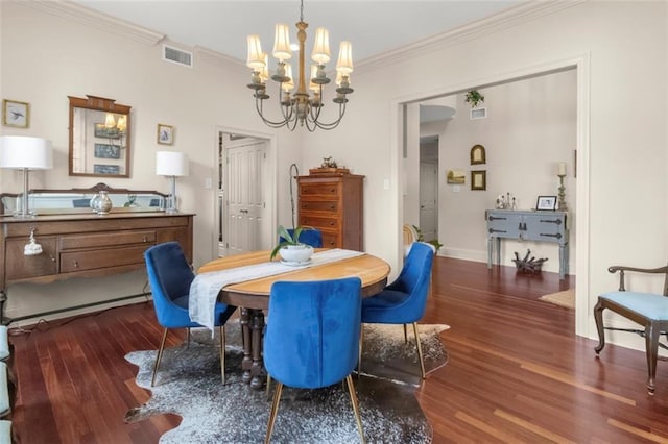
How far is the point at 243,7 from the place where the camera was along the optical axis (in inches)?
131

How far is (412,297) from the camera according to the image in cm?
225

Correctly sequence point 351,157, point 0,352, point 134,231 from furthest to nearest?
point 351,157 → point 134,231 → point 0,352

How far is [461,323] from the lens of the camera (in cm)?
328

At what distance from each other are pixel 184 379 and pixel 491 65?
12.7 ft

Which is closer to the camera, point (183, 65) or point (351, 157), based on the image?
point (183, 65)

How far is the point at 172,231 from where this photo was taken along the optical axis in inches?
144

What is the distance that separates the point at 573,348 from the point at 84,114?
16.0ft

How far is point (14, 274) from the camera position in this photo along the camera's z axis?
2.76 m

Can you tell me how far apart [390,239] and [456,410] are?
2.69 m

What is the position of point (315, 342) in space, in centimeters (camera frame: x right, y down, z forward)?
(-8, 51, 150)

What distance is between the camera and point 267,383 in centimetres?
214

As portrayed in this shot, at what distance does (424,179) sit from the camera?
8.56 meters

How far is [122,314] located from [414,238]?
11.0 feet

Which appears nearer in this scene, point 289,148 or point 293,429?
point 293,429

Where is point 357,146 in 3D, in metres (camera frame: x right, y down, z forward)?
(0.32, -1.05, 4.87)

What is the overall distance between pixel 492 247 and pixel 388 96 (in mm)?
3154

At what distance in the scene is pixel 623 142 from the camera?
279 centimetres

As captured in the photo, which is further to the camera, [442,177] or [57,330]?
[442,177]

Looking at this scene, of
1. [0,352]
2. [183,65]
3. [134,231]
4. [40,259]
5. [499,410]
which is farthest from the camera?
[183,65]

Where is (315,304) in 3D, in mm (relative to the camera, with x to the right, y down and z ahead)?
(-76, 346, 1469)

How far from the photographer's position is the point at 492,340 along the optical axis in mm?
2910

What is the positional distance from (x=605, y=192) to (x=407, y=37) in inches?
100
